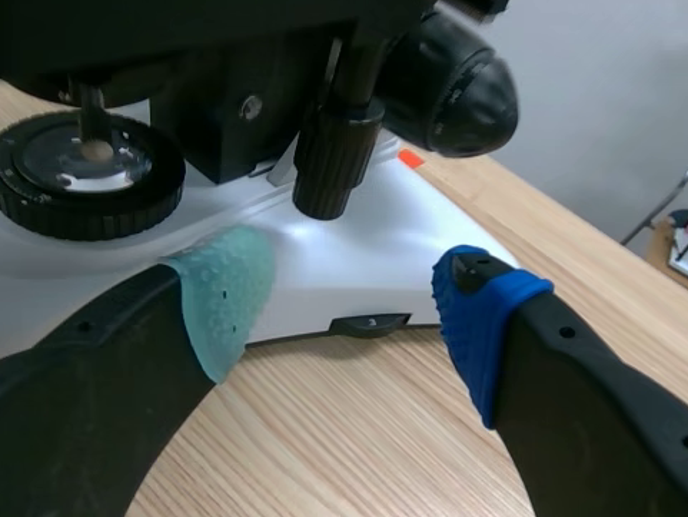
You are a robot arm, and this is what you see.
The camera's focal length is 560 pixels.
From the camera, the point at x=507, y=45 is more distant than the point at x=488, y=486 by ninety-four centimetres.
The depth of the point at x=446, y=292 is ten centimetres.
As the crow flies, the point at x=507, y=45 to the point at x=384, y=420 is one hundred twelve centimetres.
